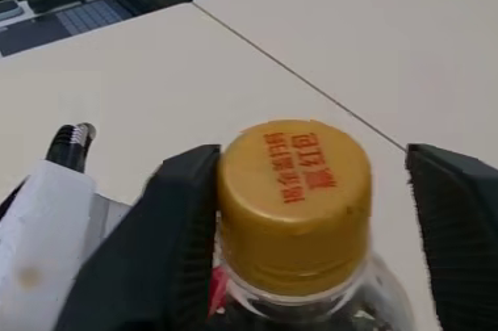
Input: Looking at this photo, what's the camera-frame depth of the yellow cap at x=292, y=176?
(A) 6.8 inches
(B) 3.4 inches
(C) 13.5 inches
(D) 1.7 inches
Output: (B) 3.4 inches
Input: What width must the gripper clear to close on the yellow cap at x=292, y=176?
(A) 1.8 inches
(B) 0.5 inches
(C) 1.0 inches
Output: (C) 1.0 inches
